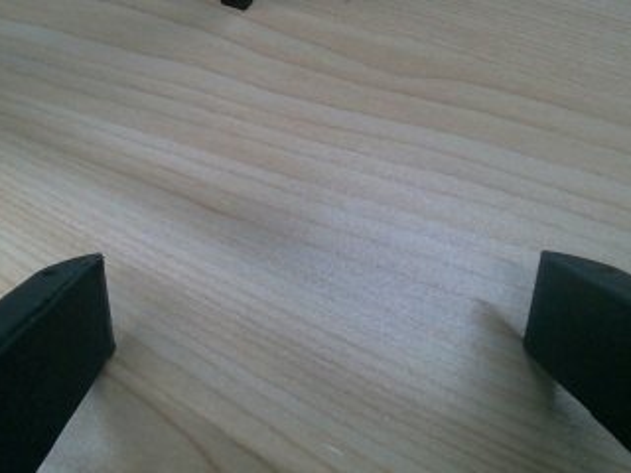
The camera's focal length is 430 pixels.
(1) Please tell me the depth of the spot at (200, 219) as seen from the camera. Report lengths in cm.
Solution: 10.7cm
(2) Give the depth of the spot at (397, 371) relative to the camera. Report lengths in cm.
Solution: 9.5cm
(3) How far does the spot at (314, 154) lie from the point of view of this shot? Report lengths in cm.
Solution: 11.9cm
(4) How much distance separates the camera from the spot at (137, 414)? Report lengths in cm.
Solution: 8.6cm
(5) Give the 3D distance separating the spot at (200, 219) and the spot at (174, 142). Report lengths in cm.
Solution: 2.7cm
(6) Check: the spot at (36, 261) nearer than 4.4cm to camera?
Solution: no
